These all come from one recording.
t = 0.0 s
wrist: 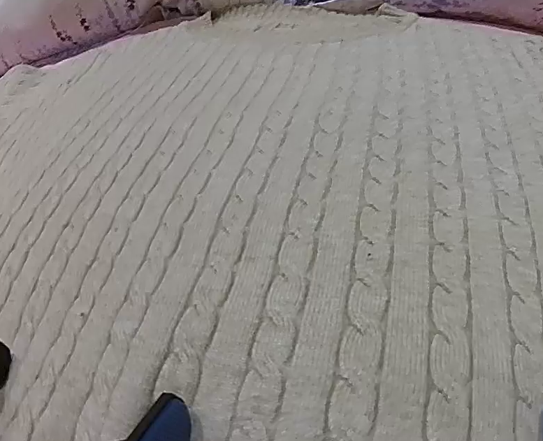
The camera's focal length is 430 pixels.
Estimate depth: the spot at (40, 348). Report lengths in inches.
5.6
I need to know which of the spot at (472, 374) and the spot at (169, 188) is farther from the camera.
spot at (169, 188)
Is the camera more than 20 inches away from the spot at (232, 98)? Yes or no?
No
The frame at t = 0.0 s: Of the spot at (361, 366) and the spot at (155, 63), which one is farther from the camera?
spot at (155, 63)
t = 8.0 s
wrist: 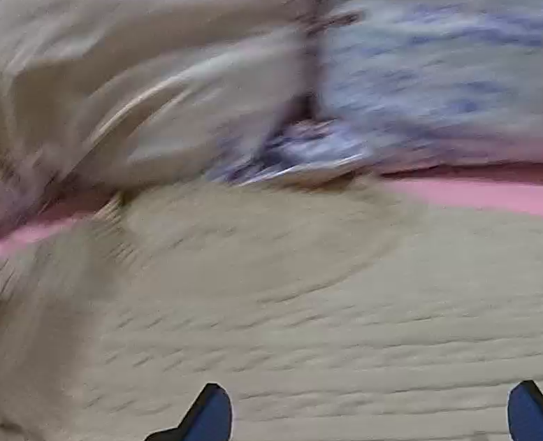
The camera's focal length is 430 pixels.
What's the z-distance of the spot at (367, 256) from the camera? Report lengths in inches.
8.2
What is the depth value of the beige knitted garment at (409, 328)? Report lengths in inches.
6.8
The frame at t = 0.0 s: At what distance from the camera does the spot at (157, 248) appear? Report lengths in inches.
6.6
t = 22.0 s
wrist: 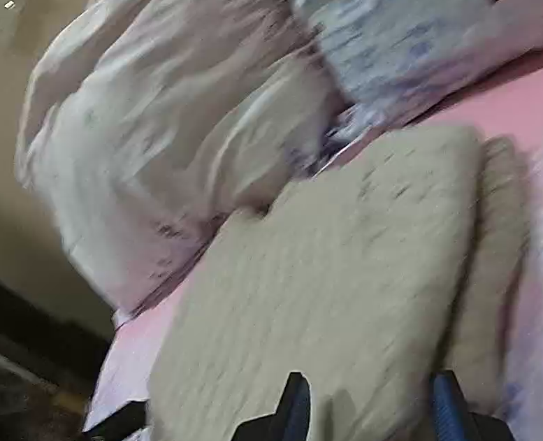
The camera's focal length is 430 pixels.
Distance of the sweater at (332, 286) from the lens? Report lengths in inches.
7.5
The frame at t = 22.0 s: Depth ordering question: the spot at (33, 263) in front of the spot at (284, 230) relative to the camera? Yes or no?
No
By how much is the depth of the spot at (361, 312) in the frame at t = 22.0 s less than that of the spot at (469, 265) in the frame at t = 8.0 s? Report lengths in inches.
1.1
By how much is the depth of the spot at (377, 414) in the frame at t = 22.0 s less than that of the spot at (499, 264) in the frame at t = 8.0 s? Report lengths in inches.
2.5
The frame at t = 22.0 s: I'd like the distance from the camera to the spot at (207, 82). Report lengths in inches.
14.0
